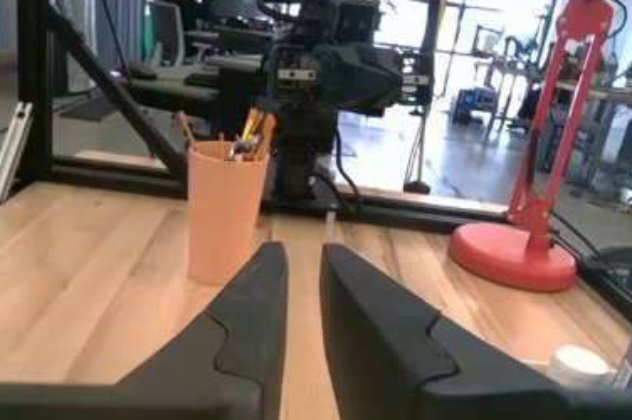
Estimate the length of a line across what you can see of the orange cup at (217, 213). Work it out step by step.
Actual size ≈ 6.6 cm
Edge pixels: (189, 213), (258, 213)
Size in pixels = 258 - 189 = 69 px
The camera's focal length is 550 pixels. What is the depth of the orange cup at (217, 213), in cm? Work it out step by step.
Distance from the camera = focal length * actual size / size in pixels = 550 * 6.6 / 69 = 52.6 cm
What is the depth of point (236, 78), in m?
1.226
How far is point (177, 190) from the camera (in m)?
0.752
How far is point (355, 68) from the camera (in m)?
0.525
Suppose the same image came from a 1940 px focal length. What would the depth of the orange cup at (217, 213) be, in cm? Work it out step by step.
Distance from the camera = focal length * actual size / size in pixels = 1940 * 6.6 / 69 = 185.6 cm
